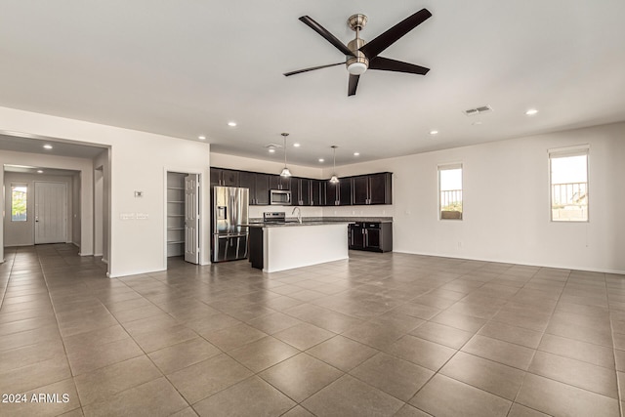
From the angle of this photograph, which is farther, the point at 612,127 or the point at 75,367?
the point at 612,127

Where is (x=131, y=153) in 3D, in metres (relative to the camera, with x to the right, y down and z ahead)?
(-3.37, -1.02, 5.38)

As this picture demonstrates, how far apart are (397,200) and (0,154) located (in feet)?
33.1

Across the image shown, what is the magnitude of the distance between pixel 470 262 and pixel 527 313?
3412 mm

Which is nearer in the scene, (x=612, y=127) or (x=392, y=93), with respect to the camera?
(x=392, y=93)

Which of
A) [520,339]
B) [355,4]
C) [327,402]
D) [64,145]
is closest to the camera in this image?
[327,402]

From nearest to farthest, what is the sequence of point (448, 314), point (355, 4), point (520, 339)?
point (355, 4), point (520, 339), point (448, 314)

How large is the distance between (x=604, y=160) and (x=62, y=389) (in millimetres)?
8001

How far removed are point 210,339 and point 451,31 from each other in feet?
11.2

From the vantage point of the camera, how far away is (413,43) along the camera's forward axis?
8.63 ft

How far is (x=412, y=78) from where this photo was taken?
3312 millimetres

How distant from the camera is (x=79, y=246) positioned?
8.70 metres

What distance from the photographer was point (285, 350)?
242 cm

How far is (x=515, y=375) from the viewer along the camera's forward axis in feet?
6.69

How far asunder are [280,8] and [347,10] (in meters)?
0.50

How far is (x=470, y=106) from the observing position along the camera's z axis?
428 cm

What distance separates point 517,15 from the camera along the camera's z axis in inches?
89.2

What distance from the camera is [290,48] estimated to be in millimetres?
2699

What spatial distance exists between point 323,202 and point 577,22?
7630 millimetres

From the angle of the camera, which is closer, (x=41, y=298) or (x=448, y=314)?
(x=448, y=314)

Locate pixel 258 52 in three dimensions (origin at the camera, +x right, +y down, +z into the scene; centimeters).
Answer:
(-52, -149, 276)

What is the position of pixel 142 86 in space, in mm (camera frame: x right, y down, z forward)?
(-2057, -1474, 3488)

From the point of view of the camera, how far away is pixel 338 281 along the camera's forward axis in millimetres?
4723
